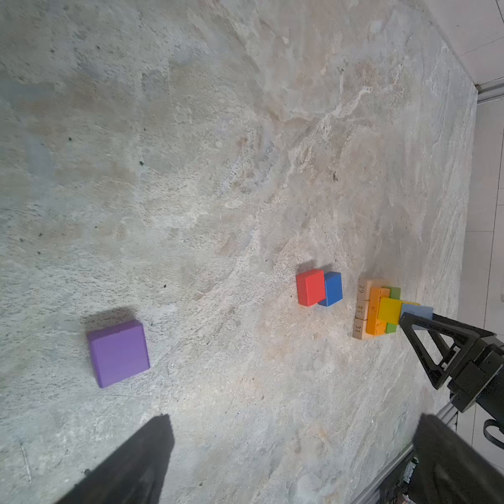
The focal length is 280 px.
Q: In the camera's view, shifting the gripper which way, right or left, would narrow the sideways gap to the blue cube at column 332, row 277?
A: right
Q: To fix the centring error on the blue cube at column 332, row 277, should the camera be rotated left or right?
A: right
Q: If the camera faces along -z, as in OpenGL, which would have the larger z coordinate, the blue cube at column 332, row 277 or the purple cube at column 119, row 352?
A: the purple cube
